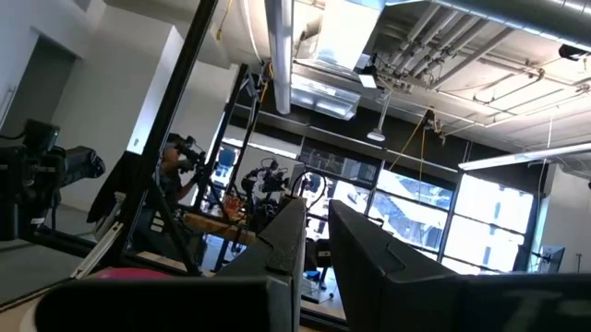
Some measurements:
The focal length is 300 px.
What distance is the point at [171, 18] from the camera at, in feet? Digits only.
12.3
What distance is the point at [446, 72] from the camera at, in feet? Digits only.
10.5
What distance is the point at [229, 66] from the camera at, in feet? Digits only.
13.9
What distance is the point at [283, 47] from the camera at, in feet? Digits only.
9.6
What distance is the point at [54, 33] from the camera at, in feet? Digits only.
11.4
What distance is the point at [435, 141] from the camera at, in feet? Digits only.
14.5
Range to the point at [58, 20], in feet? Digits only.
11.3
